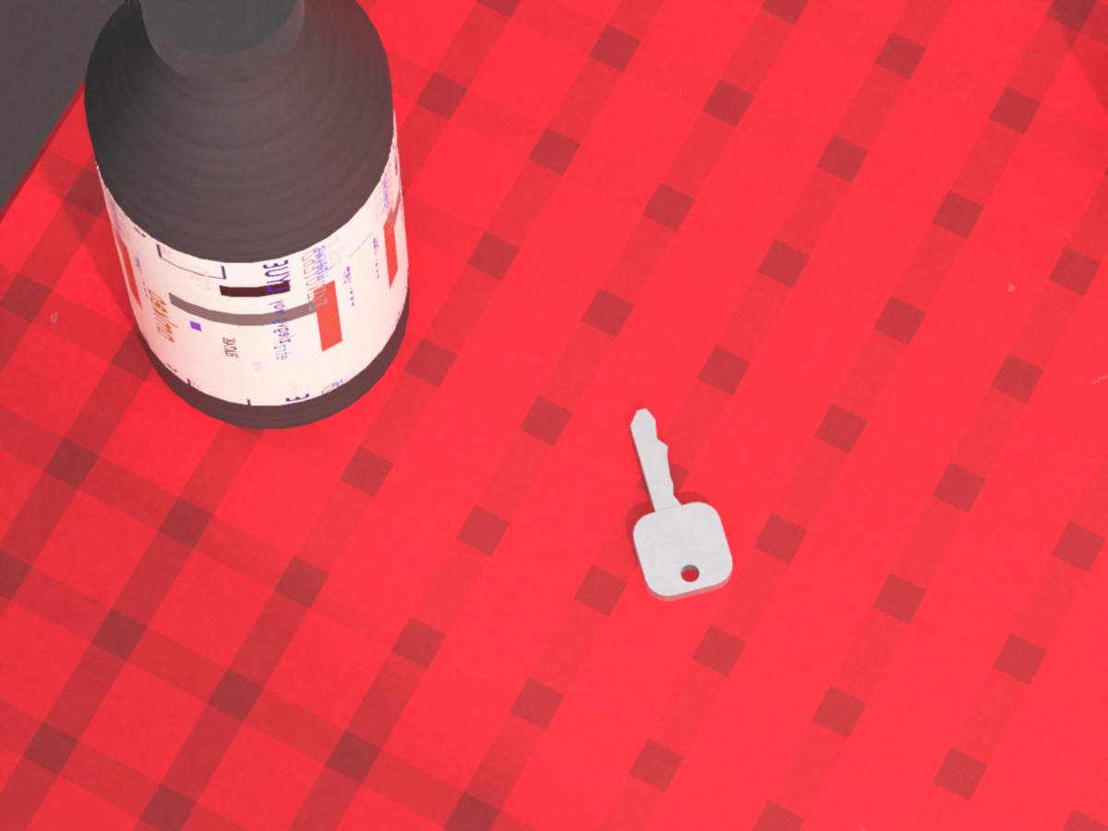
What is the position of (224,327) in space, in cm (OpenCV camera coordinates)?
(-6.7, -1.8, 87.5)

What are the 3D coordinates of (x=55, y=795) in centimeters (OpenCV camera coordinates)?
(-10.4, 8.0, 90.2)

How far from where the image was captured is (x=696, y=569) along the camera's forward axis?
916 mm

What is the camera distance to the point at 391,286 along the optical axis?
90.0cm

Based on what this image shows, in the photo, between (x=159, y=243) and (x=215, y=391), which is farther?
(x=215, y=391)

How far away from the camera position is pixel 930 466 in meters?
0.927

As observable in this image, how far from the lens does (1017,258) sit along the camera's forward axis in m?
0.944

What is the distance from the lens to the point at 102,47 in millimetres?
835

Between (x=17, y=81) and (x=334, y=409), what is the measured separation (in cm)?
44.3

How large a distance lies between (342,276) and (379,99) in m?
0.047

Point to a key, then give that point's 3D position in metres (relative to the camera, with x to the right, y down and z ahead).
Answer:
[675, 528], at (0.026, 0.024, 0.918)

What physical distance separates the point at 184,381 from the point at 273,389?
0.023m

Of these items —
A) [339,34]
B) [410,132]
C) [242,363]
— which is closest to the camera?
[339,34]

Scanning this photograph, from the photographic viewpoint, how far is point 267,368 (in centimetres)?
89.6

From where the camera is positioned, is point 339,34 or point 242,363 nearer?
point 339,34

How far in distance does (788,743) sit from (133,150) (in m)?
0.194

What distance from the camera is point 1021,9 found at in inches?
37.98

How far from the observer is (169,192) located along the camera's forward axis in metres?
0.824
